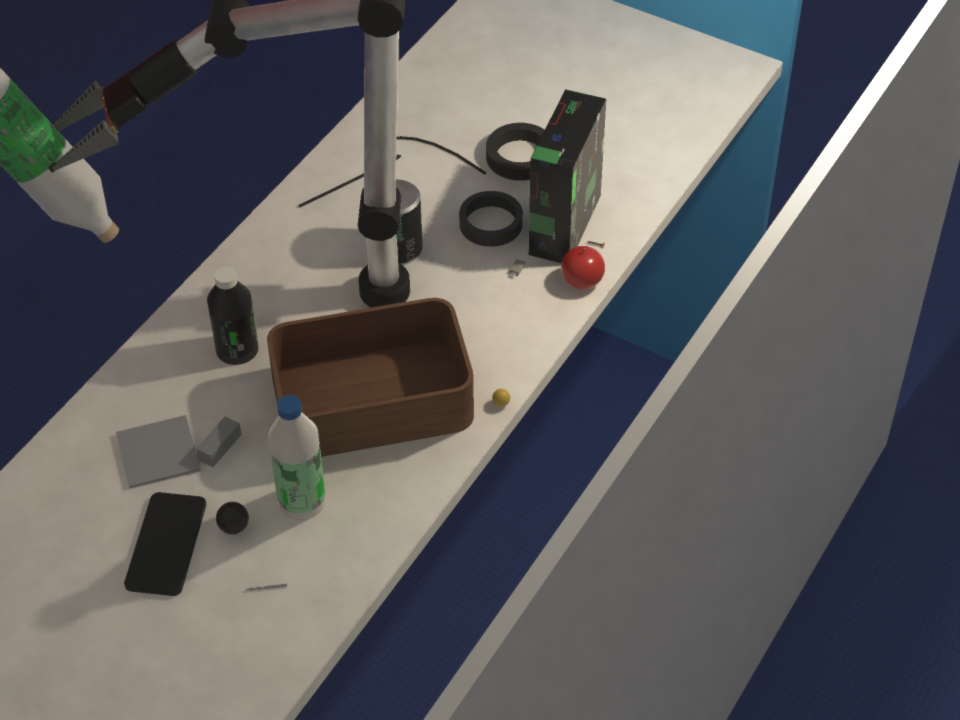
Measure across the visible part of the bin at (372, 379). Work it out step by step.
True size ≈ 19.6 cm
Edges: (361, 310), (384, 445)
Size in pixels = √((384 - 361)² + (445 - 310)²) = 137 px
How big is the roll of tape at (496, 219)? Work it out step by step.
True size ≈ 9.4 cm
Edges: (459, 219), (522, 219)
Size in pixels = 522 - 459 = 63 px
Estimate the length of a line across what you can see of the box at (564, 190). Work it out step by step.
True size ≈ 25.0 cm
Edges: (560, 262), (570, 90)
Size in pixels = √((570 - 560)² + (262 - 90)²) = 172 px
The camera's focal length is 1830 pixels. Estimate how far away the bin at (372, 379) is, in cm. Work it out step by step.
Distance from the camera = focal length · true size / size in pixels = 1830 · 19.6 / 137 = 261.8 cm
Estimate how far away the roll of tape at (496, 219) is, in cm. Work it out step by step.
Distance from the camera = focal length · true size / size in pixels = 1830 · 9.4 / 63 = 273.0 cm
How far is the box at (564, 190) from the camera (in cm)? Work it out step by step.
Distance from the camera = focal length · true size / size in pixels = 1830 · 25.0 / 172 = 266.0 cm
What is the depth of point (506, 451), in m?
3.524
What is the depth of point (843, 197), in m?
2.308
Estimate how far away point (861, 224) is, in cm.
247.6
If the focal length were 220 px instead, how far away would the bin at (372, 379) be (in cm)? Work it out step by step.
Distance from the camera = focal length · true size / size in pixels = 220 · 19.6 / 137 = 31.5 cm
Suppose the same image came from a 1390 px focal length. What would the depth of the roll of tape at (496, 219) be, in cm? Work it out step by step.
Distance from the camera = focal length · true size / size in pixels = 1390 · 9.4 / 63 = 207.4 cm
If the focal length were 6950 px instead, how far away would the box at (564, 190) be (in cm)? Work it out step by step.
Distance from the camera = focal length · true size / size in pixels = 6950 · 25.0 / 172 = 1010.2 cm
